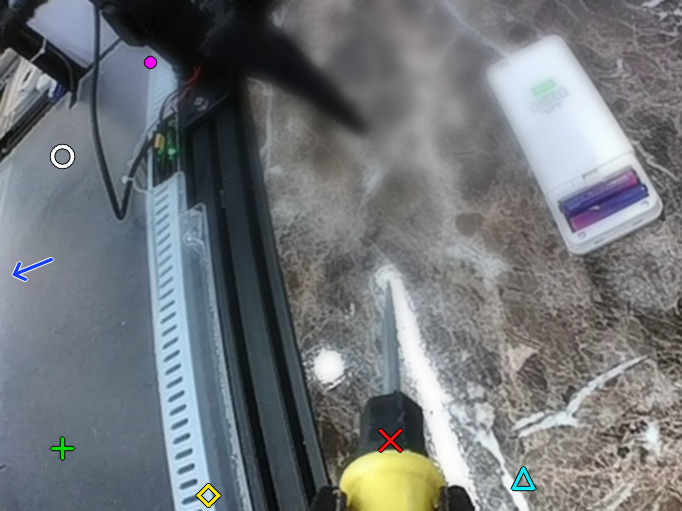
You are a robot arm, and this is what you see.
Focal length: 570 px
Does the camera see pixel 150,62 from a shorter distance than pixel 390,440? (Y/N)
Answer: N.
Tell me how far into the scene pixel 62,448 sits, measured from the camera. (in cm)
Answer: Maybe 45.1 cm.
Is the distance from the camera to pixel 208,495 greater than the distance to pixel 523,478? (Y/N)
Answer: Y.
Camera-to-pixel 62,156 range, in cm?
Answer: It's roughly 67.4 cm from the lens.
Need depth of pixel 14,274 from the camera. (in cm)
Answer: Looks like 63.1 cm.
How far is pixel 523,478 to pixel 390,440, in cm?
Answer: Approximately 18.5 cm.
